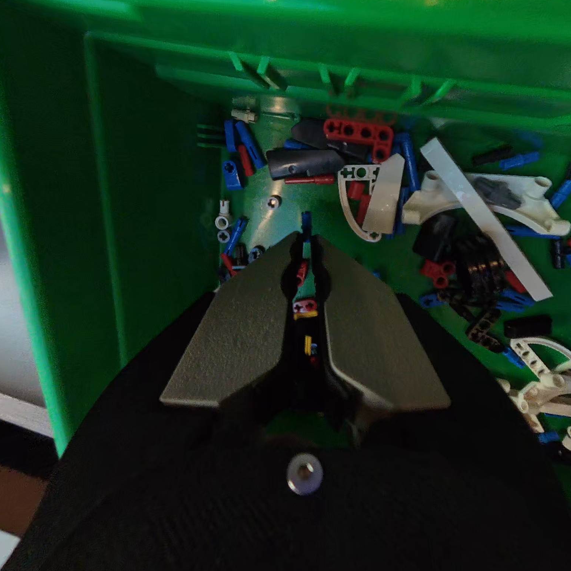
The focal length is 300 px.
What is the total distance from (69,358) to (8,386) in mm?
249

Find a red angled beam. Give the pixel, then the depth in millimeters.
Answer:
(360, 134), 129 millimeters

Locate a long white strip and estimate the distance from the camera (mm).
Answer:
(484, 221), 133 mm

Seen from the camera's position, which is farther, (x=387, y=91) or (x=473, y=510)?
(x=387, y=91)

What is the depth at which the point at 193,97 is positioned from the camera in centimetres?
12.5

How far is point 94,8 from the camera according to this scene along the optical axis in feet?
0.21

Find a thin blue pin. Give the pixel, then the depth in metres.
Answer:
[306, 222], 0.138 metres

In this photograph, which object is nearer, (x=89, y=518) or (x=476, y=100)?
(x=89, y=518)

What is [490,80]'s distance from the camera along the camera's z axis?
0.06m

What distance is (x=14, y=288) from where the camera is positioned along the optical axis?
0.766 feet

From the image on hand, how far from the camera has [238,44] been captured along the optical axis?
66mm

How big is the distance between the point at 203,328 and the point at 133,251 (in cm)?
5.4

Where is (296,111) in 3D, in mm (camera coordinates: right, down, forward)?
(5, -76, 123)

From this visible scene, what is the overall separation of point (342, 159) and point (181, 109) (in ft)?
0.24

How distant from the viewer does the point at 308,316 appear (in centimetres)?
18.5

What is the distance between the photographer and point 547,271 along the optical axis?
147mm

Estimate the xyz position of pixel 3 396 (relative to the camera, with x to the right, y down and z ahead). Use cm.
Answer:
(-24.3, 9.3, 29.0)

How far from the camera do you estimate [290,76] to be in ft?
0.27

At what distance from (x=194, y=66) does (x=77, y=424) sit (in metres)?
0.13

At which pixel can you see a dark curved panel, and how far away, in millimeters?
(302, 163), 143 millimeters
